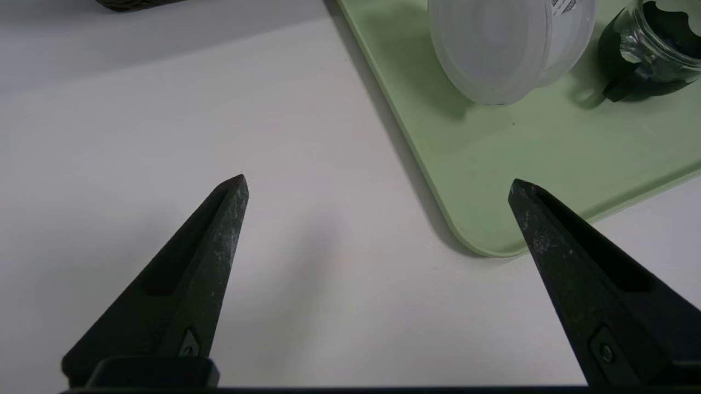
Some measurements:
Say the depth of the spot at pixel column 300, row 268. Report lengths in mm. Approx. 217 mm.
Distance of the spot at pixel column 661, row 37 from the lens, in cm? Approx. 28.2 cm.
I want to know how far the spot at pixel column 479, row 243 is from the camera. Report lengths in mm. Approx. 232 mm.
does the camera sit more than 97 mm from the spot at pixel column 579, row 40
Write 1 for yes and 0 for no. 1
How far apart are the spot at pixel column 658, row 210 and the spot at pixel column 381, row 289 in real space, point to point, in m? Approx. 0.217 m.
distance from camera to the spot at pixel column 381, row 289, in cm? Approx. 21.9 cm.
